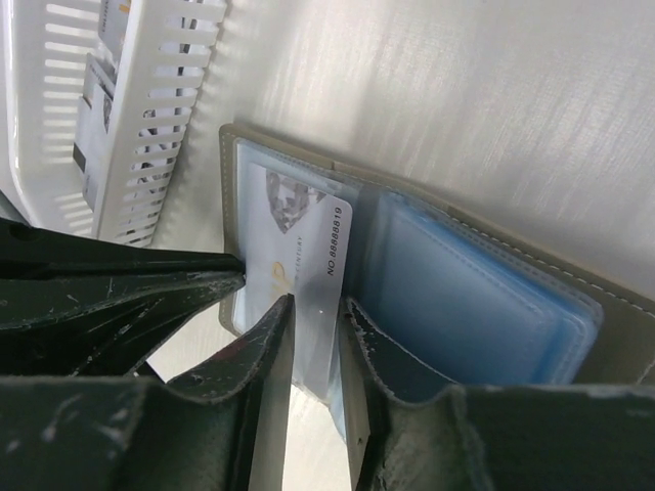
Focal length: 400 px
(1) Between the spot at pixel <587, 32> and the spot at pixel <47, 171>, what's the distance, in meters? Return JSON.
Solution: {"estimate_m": 0.295}
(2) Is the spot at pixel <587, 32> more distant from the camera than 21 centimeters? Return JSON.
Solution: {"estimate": false}
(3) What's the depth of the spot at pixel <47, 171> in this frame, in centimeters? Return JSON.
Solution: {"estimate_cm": 25.9}
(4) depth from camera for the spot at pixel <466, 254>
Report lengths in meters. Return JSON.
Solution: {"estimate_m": 0.104}
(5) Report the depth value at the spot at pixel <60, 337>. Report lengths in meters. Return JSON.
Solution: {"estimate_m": 0.151}
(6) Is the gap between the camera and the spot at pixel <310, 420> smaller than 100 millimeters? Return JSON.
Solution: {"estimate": false}
